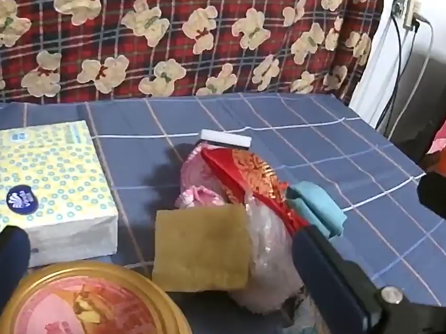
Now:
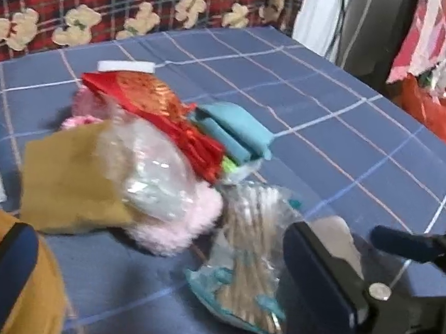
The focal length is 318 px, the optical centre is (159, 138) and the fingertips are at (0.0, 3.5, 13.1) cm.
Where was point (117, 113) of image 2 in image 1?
[246, 200]
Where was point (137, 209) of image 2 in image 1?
[256, 281]
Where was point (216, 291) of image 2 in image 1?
out of view
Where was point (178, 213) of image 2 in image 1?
[284, 285]
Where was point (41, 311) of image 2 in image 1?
out of view
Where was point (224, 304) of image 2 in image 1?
out of view
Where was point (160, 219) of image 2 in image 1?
[269, 288]
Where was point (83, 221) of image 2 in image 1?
[213, 288]
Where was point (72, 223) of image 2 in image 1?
[202, 289]
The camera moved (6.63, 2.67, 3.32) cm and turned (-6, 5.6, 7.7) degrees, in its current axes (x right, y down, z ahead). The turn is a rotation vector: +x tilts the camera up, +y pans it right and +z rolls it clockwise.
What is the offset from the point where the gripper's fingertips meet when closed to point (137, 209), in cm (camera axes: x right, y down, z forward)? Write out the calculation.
Match in image 1: (256, 281)
Lens distortion: too large to triangulate
Depth by eye ≈ 16.7 cm
Right of the camera = (x - centre x) * depth / focal length = (137 - 159) * 16.7 / 318 = -1.2 cm
Down from the camera = (y - centre y) * depth / focal length = (209 - 138) * 16.7 / 318 = 3.7 cm
From the fingertips = (right, down, depth) - fingertips = (-1.2, 3.7, 16.7) - (0.0, 3.5, 13.1) = (-1.2, 0.2, 3.6) cm
Is that point where the fingertips would close? no
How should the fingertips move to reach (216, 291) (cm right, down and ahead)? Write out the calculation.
Match in image 1: out of view, so can't triangulate
Depth by eye ≈ 16.0 cm
Right of the camera ≈ 3.1 cm
Down from the camera ≈ 8.5 cm
From the fingertips = (right, down, depth) - fingertips = (3.1, 8.5, 16.0) - (0.0, 3.5, 13.1) = (3.1, 5.0, 2.9) cm
Is that point where the fingertips would close? no
